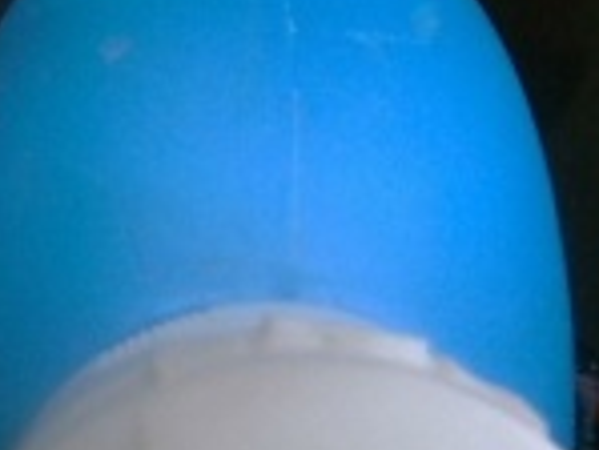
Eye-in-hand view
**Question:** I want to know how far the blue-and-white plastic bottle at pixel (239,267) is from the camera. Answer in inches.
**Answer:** about 2.7 inches

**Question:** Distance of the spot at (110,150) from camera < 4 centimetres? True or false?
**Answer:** false

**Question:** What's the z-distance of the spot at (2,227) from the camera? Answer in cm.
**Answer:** about 6.7 centimetres

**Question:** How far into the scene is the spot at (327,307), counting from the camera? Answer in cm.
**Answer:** about 6.9 centimetres

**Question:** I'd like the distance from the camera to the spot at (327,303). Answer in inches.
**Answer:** about 2.7 inches

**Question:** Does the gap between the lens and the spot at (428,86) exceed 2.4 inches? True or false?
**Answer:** true

